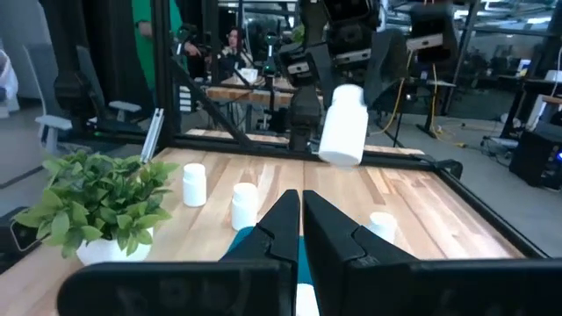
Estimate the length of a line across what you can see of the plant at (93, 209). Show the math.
True size: about 9.3 cm
Endpoints: (91, 241), (98, 154)
Size in the image = sqrt((98 - 91)^2 + (241 - 154)^2) = 87 px
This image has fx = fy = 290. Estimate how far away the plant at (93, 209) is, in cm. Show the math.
Distance from the camera = focal length * true size / size in the image = 290 * 9.3 / 87 = 31.0 cm
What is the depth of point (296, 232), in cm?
7.2
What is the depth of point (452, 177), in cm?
69.6
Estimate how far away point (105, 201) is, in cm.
31.2
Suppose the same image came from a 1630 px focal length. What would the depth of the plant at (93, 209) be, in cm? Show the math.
Distance from the camera = focal length * true size / size in the image = 1630 * 9.3 / 87 = 174.2 cm
